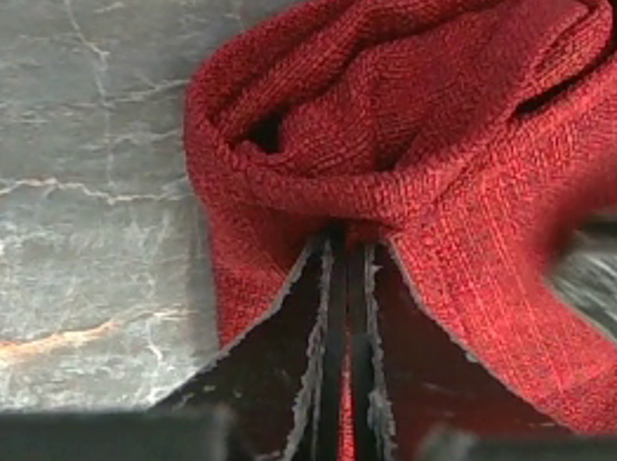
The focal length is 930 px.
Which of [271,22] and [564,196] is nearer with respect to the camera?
[271,22]

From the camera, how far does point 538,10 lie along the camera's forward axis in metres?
0.144

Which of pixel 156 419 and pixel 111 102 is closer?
pixel 156 419

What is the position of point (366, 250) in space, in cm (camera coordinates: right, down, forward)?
(0.9, 0.3, 13.5)

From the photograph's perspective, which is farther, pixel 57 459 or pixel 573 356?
pixel 573 356

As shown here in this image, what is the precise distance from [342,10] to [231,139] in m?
0.027

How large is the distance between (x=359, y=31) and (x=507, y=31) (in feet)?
0.078

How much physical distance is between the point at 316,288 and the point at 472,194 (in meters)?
0.047

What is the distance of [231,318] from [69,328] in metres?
0.028

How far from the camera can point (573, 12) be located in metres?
0.144

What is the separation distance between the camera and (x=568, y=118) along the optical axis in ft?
0.500

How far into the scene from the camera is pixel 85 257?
0.150m

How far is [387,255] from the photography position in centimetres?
13.3

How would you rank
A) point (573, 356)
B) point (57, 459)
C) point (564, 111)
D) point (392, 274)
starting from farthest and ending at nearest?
point (573, 356) → point (564, 111) → point (392, 274) → point (57, 459)

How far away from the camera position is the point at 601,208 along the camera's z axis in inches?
6.85

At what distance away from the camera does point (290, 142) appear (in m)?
0.139

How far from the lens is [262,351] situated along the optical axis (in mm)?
97

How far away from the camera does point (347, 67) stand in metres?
0.145

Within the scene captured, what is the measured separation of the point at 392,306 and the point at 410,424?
0.033 meters

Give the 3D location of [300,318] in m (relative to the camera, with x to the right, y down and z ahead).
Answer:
(-0.001, 0.010, 0.107)

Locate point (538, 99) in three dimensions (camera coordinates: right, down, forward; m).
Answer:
(0.038, -0.021, 0.148)

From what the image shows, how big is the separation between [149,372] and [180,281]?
1.9 centimetres

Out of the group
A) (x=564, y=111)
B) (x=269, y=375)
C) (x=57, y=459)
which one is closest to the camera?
(x=57, y=459)
